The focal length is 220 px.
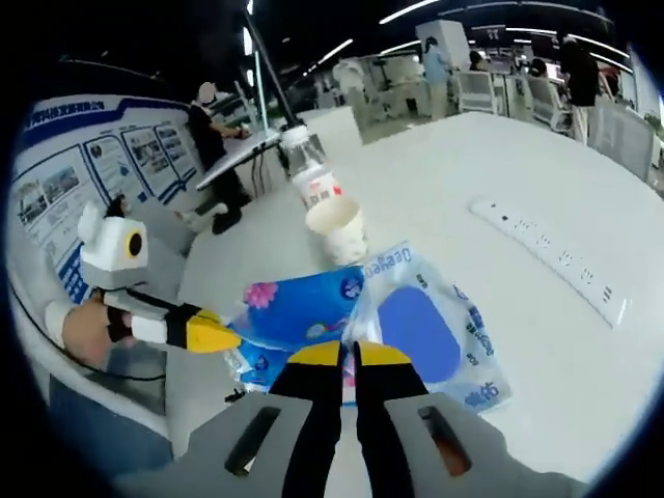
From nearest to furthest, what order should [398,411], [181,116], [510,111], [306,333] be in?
1. [398,411]
2. [306,333]
3. [510,111]
4. [181,116]

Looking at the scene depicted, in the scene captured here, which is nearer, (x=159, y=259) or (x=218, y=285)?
(x=218, y=285)

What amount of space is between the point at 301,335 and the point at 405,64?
528.0cm

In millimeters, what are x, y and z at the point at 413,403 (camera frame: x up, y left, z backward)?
(-50, -21, -52)

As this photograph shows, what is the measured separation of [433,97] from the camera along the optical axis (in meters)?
2.693

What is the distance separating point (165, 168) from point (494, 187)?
12.316 feet

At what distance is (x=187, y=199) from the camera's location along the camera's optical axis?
9.193 feet

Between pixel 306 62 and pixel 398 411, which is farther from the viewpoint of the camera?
pixel 306 62

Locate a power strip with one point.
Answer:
(545, 259)

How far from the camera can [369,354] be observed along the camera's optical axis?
0.087 metres

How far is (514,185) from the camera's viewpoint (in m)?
0.304

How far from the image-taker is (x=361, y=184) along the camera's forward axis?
0.466 meters

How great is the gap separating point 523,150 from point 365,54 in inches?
206.96

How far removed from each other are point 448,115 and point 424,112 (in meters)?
0.758

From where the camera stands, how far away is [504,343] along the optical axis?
0.497 ft

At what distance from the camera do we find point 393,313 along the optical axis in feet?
0.690

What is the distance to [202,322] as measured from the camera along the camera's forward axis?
5.59 inches

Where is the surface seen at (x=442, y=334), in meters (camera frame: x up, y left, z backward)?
(-0.086, -0.090, -0.177)
